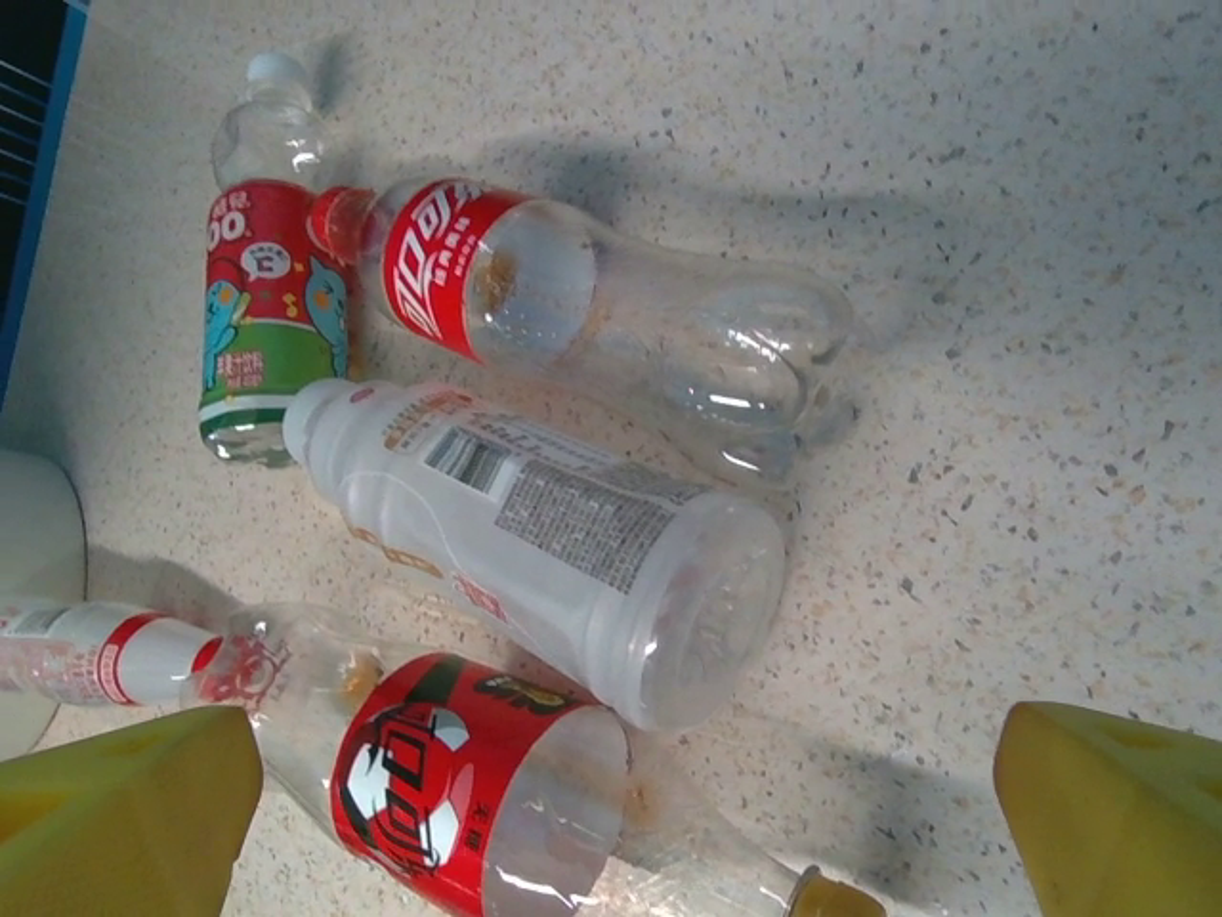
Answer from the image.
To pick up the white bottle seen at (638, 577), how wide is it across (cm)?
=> 6.2
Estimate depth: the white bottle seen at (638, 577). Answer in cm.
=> 18.1
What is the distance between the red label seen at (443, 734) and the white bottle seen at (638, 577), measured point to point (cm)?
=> 8.1
